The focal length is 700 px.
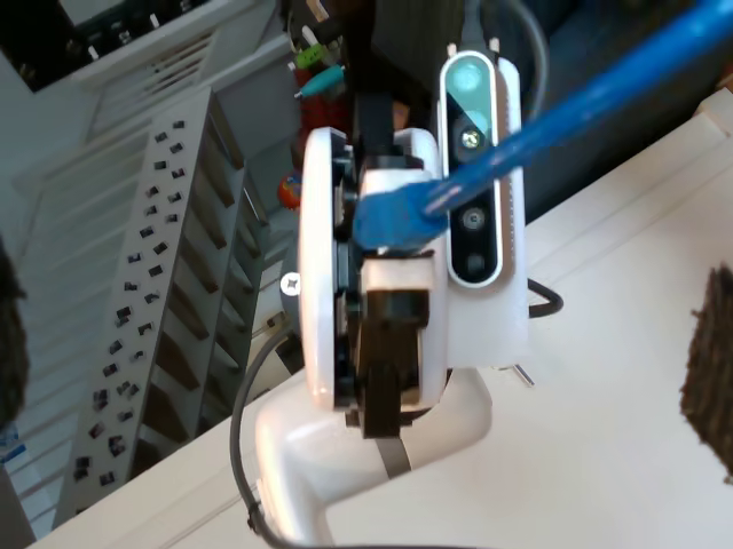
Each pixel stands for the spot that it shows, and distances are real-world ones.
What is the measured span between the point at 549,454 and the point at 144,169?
7.664ft

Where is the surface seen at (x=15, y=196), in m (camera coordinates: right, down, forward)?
(-1.555, -0.330, 3.041)

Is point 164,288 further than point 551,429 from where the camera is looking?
Yes

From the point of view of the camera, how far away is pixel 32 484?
2878 mm

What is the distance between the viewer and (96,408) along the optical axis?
9.187 ft

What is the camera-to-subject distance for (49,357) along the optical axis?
118.78 inches

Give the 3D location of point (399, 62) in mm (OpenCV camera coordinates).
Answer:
(72, -627, 2087)

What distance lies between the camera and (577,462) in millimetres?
1525

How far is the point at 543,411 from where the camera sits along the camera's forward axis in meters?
1.597

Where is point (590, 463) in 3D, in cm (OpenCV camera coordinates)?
(46.7, 41.6, 152.1)

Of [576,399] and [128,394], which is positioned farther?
[128,394]

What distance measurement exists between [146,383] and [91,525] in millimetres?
1451

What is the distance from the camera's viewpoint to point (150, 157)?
320.0cm

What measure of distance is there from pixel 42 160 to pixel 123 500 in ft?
6.910

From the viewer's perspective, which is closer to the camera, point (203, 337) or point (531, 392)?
point (531, 392)

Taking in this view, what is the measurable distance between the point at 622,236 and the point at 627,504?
2.293ft

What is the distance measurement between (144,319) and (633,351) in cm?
204.8

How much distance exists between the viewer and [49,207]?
121.73 inches

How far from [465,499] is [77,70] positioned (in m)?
2.502

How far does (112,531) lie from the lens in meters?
1.413

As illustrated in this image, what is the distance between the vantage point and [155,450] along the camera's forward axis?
2.897 metres
